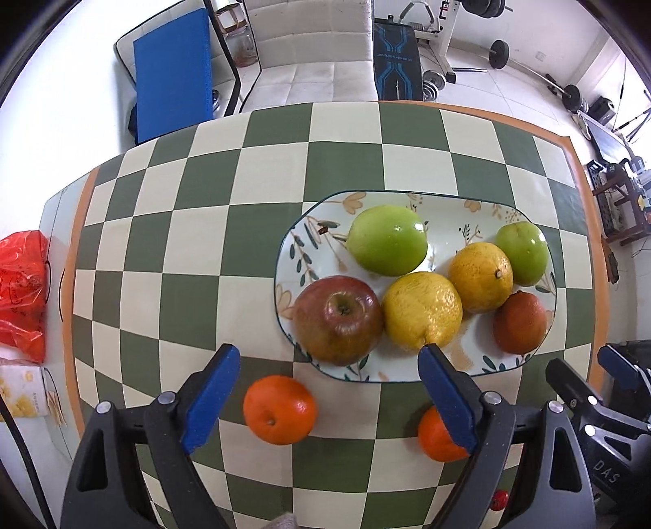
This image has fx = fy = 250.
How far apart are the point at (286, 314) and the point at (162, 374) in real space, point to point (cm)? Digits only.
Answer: 17.6
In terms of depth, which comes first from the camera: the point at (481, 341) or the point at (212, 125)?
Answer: point at (481, 341)
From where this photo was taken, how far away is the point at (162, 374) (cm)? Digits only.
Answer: 22.2
